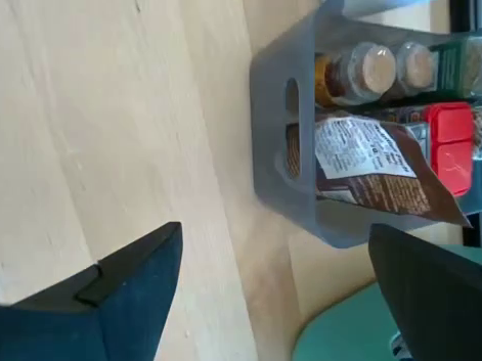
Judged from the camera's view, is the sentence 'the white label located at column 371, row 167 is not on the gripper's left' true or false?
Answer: True
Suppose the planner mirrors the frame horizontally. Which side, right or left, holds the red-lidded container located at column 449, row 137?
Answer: Left
